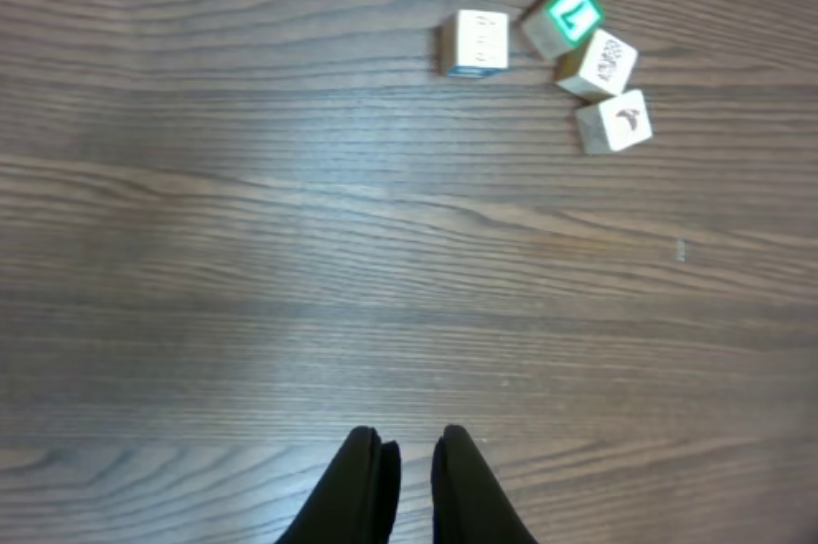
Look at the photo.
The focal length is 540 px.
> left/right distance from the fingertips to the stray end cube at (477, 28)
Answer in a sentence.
The side-to-side move that centers the gripper on the stray end cube at (477, 28) is 4.6 cm right.
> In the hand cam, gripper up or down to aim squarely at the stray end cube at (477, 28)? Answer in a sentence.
In the camera picture, the vertical way to aim at the stray end cube at (477, 28) is up.
